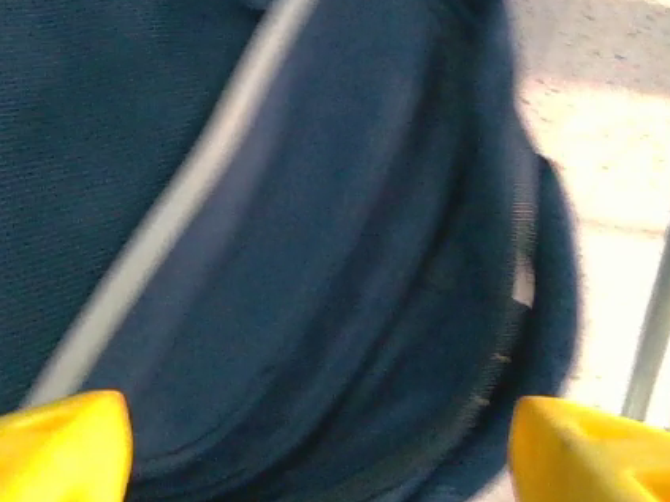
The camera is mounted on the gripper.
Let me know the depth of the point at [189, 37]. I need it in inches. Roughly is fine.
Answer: About 8 in.
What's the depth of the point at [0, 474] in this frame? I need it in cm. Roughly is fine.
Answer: About 7 cm.
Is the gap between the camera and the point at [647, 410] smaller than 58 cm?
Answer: Yes.
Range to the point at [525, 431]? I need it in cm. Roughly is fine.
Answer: About 9 cm.
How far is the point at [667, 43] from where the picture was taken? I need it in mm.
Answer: About 383 mm.
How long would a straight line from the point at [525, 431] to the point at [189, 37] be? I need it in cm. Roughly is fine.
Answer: About 18 cm.
